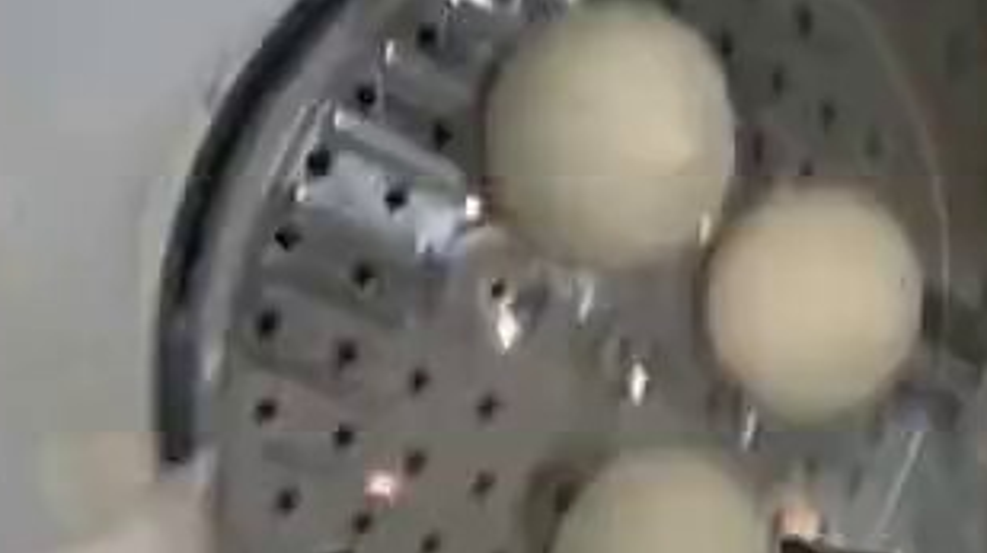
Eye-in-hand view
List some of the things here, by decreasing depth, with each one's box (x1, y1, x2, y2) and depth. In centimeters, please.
white ball: [706, 185, 923, 422]; 31.9 cm
white ball: [486, 0, 735, 269]; 27.8 cm

